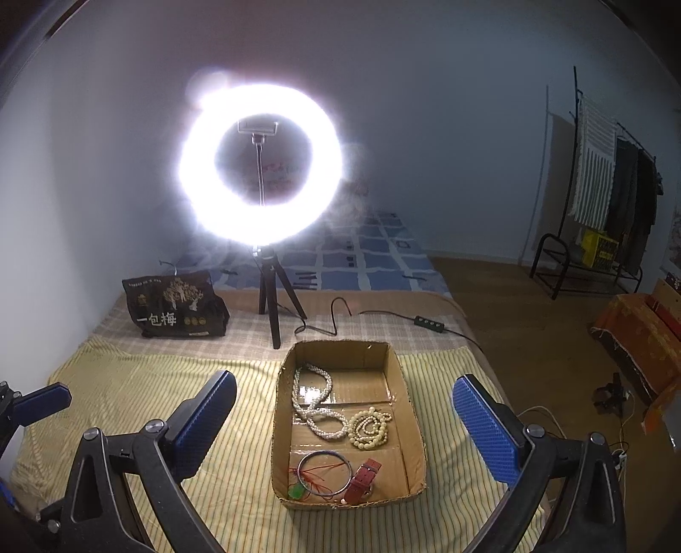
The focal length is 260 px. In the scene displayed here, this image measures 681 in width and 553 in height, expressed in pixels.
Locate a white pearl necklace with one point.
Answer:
[313,408]

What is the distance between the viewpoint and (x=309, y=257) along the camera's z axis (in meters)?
0.933

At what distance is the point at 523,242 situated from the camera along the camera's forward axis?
173.6cm

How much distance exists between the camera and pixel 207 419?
0.269ft

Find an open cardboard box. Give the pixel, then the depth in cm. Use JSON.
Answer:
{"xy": [284, 396], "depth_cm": 35.6}

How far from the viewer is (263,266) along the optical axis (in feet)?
1.586

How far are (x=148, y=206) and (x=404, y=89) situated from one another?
1546 mm

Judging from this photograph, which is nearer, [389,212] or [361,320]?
[361,320]

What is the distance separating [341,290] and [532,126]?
194.0 cm

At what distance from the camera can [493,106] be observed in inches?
47.87

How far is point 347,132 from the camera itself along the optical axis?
1.407 m

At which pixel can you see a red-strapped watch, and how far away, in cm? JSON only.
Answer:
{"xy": [362, 477], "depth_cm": 23.5}

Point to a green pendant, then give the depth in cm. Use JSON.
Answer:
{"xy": [297, 491], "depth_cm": 25.6}

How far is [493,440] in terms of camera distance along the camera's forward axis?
70mm

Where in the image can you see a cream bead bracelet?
(369, 430)

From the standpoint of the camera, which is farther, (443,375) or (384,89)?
(384,89)

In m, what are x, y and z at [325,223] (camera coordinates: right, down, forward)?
(-0.080, -0.346, 1.220)

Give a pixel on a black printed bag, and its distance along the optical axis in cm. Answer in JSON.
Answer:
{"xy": [175, 311], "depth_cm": 47.8}

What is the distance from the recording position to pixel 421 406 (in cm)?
38.4

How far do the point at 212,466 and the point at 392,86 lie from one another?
187.7cm

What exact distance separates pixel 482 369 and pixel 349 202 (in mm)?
947

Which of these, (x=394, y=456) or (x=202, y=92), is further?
(x=202, y=92)

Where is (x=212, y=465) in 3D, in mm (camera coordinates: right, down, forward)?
(-183, 238, 276)
